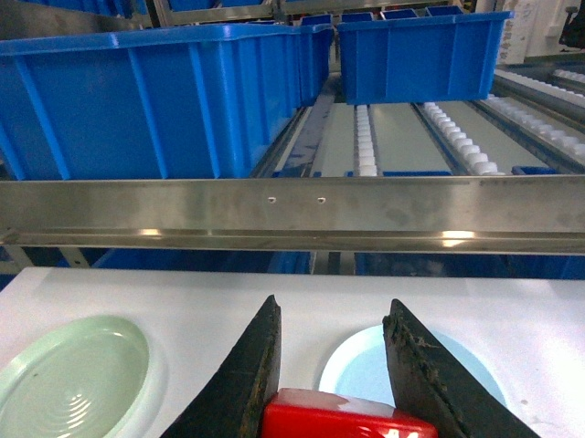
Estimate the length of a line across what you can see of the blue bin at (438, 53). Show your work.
Actual size: about 32.2 cm
Endpoints: (341, 58), (497, 51)
Size in pixels = sqrt((497 - 341)^2 + (58 - 51)^2) = 156 px
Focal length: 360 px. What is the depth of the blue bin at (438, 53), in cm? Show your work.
Distance = focal length * actual size / size in pixels = 360 * 32.2 / 156 = 74.3 cm
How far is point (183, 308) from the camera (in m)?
0.497
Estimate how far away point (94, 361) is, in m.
0.435
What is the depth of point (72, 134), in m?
0.411
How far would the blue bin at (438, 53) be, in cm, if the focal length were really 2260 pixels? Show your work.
Distance = focal length * actual size / size in pixels = 2260 * 32.2 / 156 = 466.5 cm
